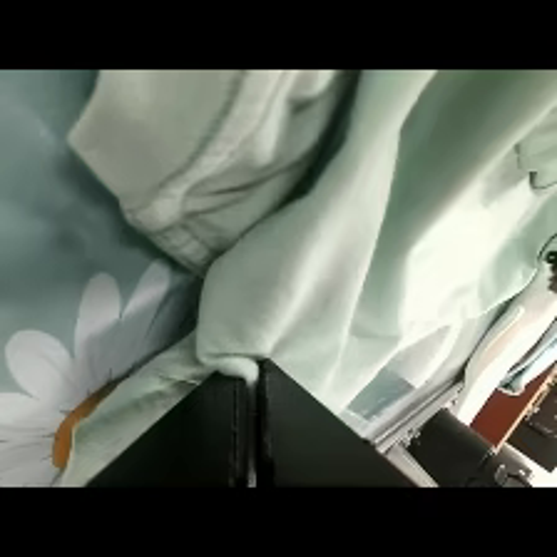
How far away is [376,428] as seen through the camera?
0.556 metres

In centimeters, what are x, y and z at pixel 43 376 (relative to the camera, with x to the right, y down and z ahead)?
(-5.8, 2.4, 16.0)

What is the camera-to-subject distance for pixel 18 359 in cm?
14.9

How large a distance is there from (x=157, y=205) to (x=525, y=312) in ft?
2.260

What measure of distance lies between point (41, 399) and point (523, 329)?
0.700 meters

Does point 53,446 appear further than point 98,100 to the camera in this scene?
Yes

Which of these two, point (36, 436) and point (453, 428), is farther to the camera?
point (453, 428)

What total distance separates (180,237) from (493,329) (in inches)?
25.95

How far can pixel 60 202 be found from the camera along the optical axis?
0.431 ft

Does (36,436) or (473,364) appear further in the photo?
(473,364)

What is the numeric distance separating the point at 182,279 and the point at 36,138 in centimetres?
7.4

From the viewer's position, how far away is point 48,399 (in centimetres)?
16.7

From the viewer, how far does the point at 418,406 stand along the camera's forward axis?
663 mm

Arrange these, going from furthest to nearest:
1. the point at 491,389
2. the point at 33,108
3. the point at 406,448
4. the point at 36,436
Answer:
the point at 491,389, the point at 406,448, the point at 36,436, the point at 33,108

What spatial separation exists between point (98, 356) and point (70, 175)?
0.209ft

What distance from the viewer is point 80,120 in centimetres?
12.2

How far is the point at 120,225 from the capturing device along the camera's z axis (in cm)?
14.9

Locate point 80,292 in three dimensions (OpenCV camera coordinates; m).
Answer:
(-0.045, 0.001, 0.152)

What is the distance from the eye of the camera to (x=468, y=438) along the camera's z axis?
66.7cm

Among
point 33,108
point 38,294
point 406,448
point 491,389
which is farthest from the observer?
point 491,389

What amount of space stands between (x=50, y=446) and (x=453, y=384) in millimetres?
661

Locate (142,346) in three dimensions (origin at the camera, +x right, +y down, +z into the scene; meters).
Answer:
(-0.037, 0.019, 0.189)

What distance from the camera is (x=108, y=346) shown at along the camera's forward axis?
0.574 feet
